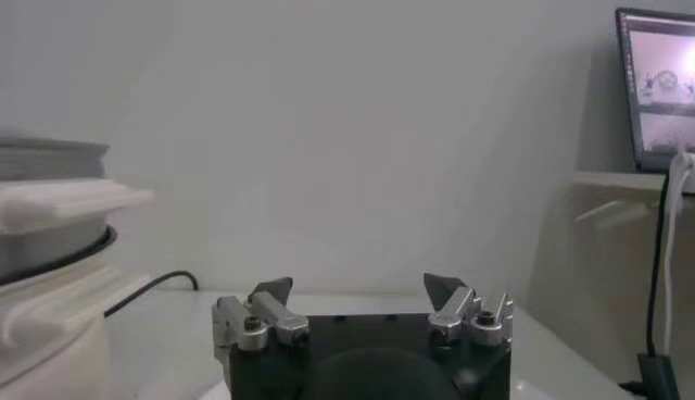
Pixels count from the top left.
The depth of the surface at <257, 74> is 524 mm.
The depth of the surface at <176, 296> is 532 mm.
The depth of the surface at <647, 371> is 390 mm.
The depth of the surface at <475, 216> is 596 mm.
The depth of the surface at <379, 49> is 541 mm.
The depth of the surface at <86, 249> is 234 mm.
